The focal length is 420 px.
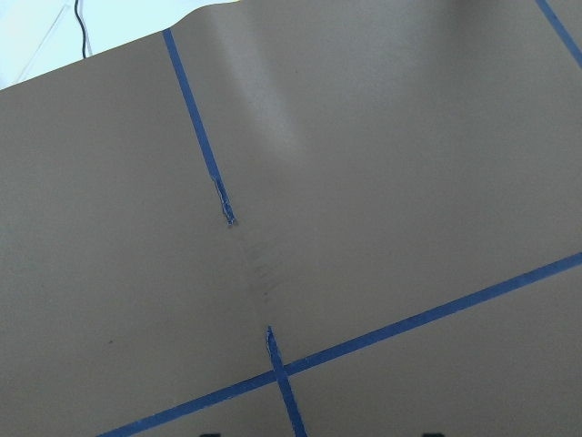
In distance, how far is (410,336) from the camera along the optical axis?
0.382 metres

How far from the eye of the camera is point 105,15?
2.064 ft

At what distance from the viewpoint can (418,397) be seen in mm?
368

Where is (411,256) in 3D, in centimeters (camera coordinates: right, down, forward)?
(11.4, 3.3, 40.1)

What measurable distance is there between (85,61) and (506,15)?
1.581ft

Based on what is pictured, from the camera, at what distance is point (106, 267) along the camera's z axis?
16.74 inches

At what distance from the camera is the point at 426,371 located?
0.373m

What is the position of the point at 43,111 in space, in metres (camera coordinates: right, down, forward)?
(-0.284, -0.125, 0.483)

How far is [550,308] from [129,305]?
1.283 feet

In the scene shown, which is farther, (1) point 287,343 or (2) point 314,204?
(2) point 314,204

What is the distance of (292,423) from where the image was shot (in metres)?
0.371

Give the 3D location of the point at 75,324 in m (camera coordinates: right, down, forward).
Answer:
(-0.211, 0.101, 0.412)

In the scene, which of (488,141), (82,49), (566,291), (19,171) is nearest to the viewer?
(566,291)

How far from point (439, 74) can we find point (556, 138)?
0.133 metres

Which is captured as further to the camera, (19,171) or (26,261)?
(19,171)

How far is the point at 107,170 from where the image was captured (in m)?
0.455

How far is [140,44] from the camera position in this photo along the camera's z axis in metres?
0.497

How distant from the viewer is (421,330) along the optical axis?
38.2 cm

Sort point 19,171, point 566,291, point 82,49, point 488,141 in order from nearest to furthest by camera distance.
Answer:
point 566,291, point 488,141, point 19,171, point 82,49

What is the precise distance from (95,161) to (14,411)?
0.257 m

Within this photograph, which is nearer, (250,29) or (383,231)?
(383,231)

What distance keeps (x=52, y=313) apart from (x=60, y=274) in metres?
0.039

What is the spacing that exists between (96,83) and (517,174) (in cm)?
46.6
